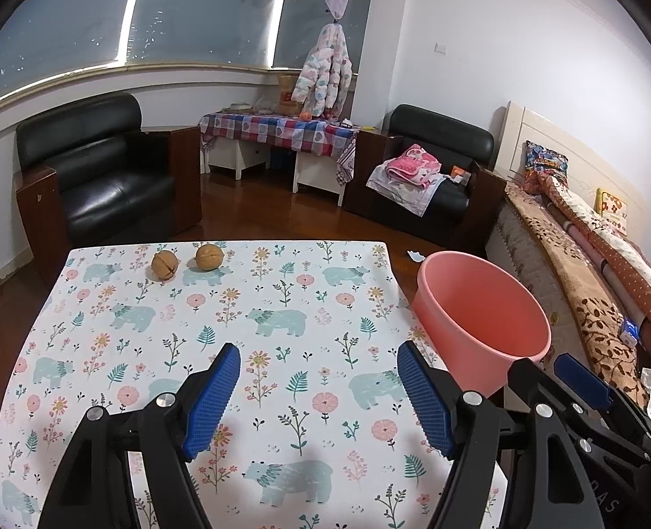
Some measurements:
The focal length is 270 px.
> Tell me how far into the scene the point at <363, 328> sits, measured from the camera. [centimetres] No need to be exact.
Looks like 29 centimetres.
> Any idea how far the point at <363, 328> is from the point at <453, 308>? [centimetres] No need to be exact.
My estimate is 24 centimetres.
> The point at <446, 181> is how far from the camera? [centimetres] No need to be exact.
The depth is 144 centimetres.
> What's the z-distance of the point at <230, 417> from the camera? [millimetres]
Somewhere near 185 millimetres.
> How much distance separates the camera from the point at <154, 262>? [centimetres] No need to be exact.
I'd estimate 29 centimetres.
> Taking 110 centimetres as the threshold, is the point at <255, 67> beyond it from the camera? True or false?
true
